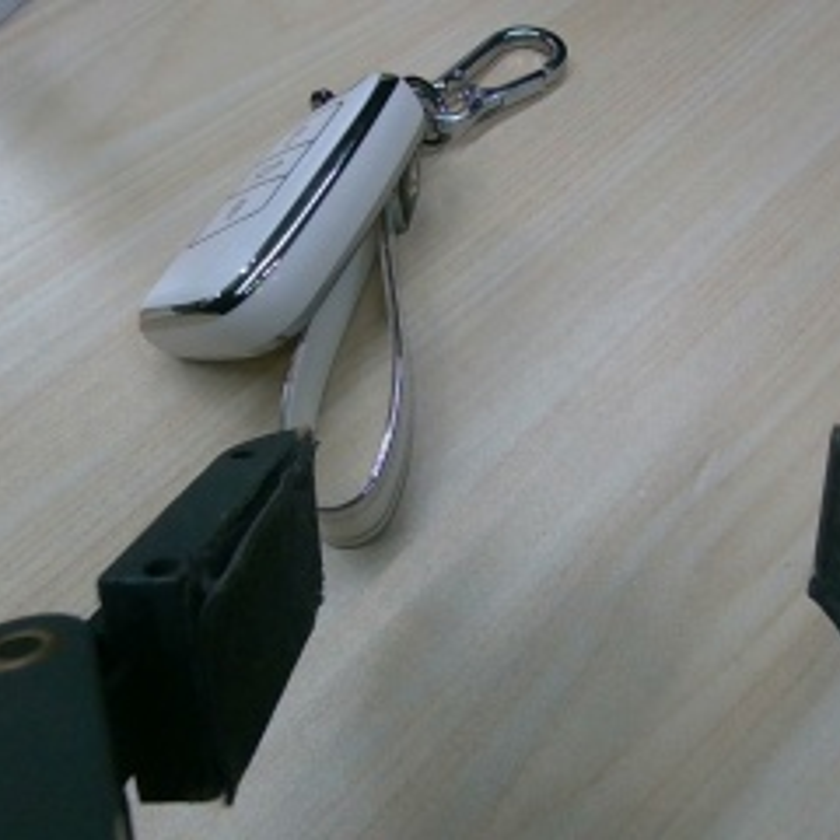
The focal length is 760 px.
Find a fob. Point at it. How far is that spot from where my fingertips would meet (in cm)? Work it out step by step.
Where the fingertips would meet: pixel (575, 470), depth ≈ 11.4 cm
Fob: pixel (236, 299), depth ≈ 13.1 cm
Ahead = object depth - fingertip depth = 13.1 - 11.4 = 1.7 cm
Right of the fingertips ≈ -5.7 cm
Down from the fingertips ≈ -2.8 cm
Total distance = √(ahead² + right² + down²) = √(1.7² + (-5.7)² + (-2.8)²) = 6.6 cm
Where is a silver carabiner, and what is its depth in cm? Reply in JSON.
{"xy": [463, 103], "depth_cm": 18.4}
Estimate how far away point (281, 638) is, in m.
0.083
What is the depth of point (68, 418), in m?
0.148
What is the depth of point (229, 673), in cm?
7.0
